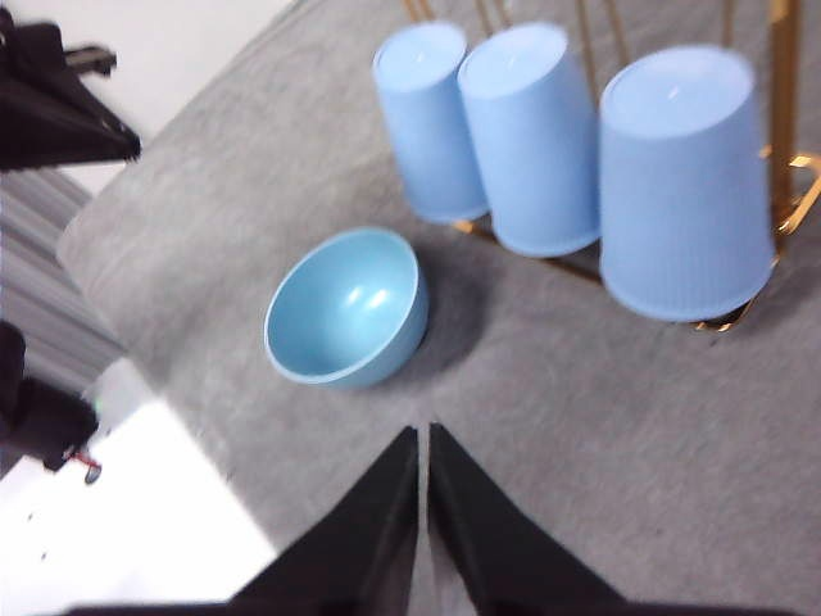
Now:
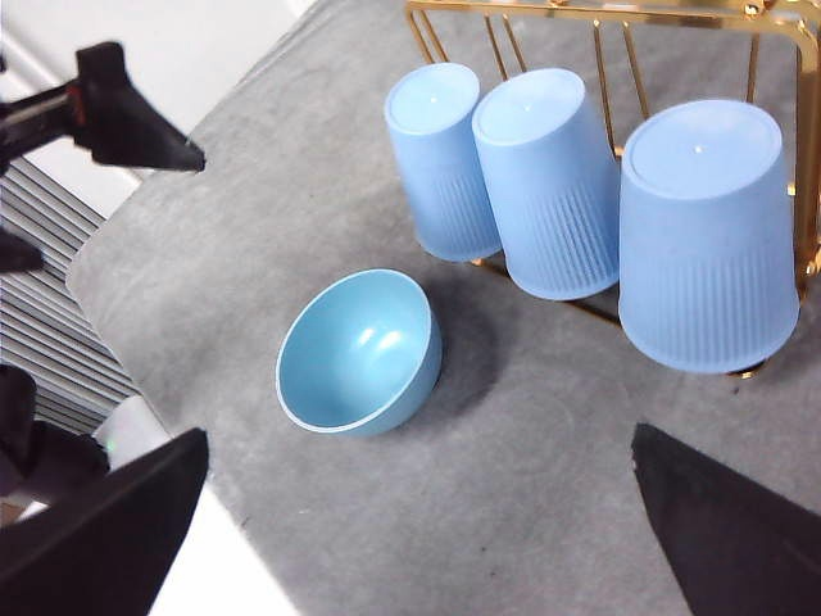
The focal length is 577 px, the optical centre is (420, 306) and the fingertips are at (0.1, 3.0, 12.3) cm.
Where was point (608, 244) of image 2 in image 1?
[590, 200]
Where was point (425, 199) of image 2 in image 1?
[413, 158]
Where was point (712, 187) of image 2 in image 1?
[686, 125]
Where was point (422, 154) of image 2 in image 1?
[410, 112]
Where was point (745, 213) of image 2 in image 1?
[718, 151]
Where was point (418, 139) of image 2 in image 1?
[406, 96]
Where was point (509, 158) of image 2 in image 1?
[495, 109]
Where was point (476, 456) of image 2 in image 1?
[460, 408]
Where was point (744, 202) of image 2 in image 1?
[716, 139]
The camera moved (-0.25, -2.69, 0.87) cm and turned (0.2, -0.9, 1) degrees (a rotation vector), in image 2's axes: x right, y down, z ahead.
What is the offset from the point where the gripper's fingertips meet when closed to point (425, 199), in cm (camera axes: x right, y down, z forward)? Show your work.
Match in image 1: (413, 158)
Lens distortion: small
With the camera's turn undone = (413, 158) rotated by (-0.2, 0.9, -1) degrees = (420, 160)
Disparity in y = 160 - 199 = -39 px
Pixels from centre = 160 - 306 = -146 px
Depth = (focal length * move down - pixels from centre * move ahead) / disparity = (577 * (-2.69) - (-146) * 0.87) / (-39) = (-1552.13 - (-127.02)) / (-39) = -1425.11 / (-39) = 36.5 cm
Right of the camera = (x - centre x) * depth / focal length = (425 - 420) * 36.5 / 577 = 0.3 cm
Down from the camera = (y - centre y) * depth / focal length = (199 - 306) * 36.5 / 577 = -6.8 cm
Offset = (right, down, depth) - fingertips = (0.3, -6.8, 36.5) - (0.1, 3.0, 12.3) = (0.2, -9.8, 24.2) cm
Between the fingers? no
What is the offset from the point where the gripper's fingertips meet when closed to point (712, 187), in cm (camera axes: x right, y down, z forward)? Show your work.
Match in image 1: (686, 125)
Lens distortion: small
With the camera's turn undone = (686, 125) rotated by (-0.2, 0.9, -1) degrees = (694, 121)
Disparity in y = 121 - 187 = -66 px
Pixels from centre = 121 - 306 = -185 px
Depth = (focal length * move down - pixels from centre * move ahead) / disparity = (577 * (-2.69) - (-185) * 0.87) / (-66) = (-1552.13 - (-160.95)) / (-66) = -1391.18 / (-66) = 21.1 cm
Right of the camera = (x - centre x) * depth / focal length = (712 - 420) * 21.1 / 577 = 10.7 cm
Down from the camera = (y - centre y) * depth / focal length = (187 - 306) * 21.1 / 577 = -4.4 cm
Offset = (right, down, depth) - fingertips = (10.7, -4.4, 21.1) - (0.1, 3.0, 12.3) = (10.6, -7.4, 8.8) cm
Between the fingers? no
